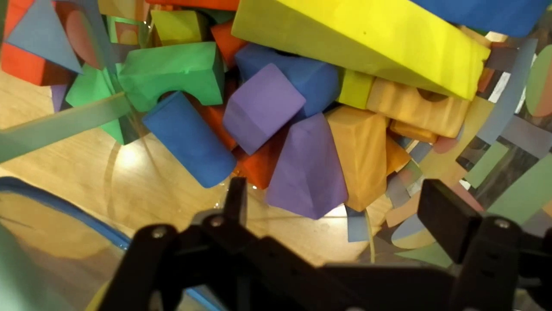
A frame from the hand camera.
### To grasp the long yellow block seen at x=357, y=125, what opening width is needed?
38mm.

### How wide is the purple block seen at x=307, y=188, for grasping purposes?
54mm.

